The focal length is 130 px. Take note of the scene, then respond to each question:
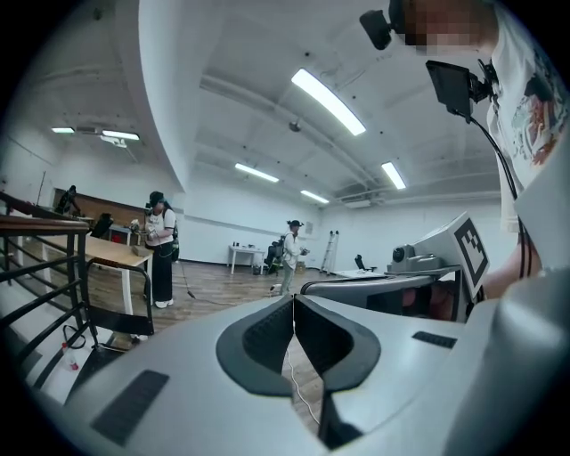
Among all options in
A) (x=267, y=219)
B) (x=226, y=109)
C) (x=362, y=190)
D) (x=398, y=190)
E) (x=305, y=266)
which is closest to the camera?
(x=226, y=109)

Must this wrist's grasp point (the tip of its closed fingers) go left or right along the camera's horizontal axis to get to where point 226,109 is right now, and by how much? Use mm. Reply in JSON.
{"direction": "left", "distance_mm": 1251}

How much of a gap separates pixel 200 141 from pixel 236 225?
279.9 cm

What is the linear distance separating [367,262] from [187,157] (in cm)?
612.1

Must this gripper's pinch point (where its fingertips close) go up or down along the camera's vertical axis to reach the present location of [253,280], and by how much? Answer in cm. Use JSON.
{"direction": "down", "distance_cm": 128.4}

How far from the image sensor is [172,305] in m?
1.387

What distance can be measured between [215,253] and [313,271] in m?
3.954

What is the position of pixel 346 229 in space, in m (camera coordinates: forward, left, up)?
(5.166, -2.302, 0.000)

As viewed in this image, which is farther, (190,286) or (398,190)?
(398,190)

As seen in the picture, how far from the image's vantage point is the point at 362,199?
4.181 m

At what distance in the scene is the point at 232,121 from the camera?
7.647 feet

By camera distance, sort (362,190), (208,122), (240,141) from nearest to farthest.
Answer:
1. (208,122)
2. (240,141)
3. (362,190)

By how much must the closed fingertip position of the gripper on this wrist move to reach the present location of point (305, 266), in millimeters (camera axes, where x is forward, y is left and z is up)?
(5964, -755, -1677)

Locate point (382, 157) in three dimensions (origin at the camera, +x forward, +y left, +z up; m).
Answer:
(2.794, -2.365, 1.839)

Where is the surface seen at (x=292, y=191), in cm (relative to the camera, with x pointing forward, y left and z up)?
(530.1, -12.9, 150.5)

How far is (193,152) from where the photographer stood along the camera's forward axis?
115.49 inches

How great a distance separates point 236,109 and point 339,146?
7.835 feet

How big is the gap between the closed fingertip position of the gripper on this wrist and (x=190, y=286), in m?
2.962

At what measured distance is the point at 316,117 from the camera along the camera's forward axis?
2.116 metres

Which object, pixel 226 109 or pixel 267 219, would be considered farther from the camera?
pixel 267 219

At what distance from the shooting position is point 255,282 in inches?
126.28

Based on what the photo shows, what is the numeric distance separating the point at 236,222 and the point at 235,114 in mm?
3215

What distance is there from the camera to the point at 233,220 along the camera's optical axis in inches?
173.81

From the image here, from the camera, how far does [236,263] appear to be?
4.528m

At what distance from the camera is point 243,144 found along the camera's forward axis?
10.126ft

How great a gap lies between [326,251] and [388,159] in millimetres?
4077

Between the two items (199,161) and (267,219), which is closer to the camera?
(199,161)
